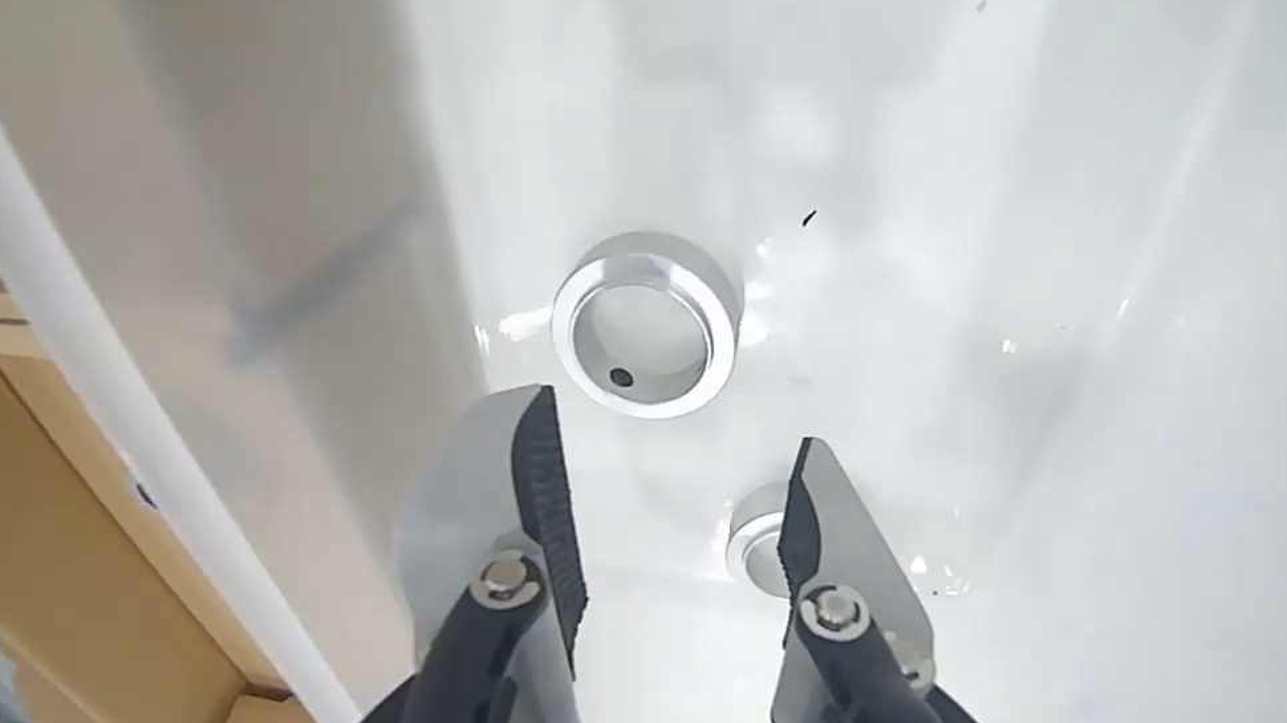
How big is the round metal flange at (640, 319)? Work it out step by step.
Physical size: about 4.8 cm
Endpoints: (574, 269), (725, 382)
Apparent size = sqrt((725 - 574)^2 + (382 - 269)^2) = 189 px
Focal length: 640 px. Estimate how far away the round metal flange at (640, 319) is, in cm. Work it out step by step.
Depth = focal length * physical size / apparent size = 640 * 4.8 / 189 = 16.3 cm
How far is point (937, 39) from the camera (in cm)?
12.4
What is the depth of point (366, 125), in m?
0.14
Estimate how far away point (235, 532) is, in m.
0.12
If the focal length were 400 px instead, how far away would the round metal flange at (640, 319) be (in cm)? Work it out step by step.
Depth = focal length * physical size / apparent size = 400 * 4.8 / 189 = 10.2 cm
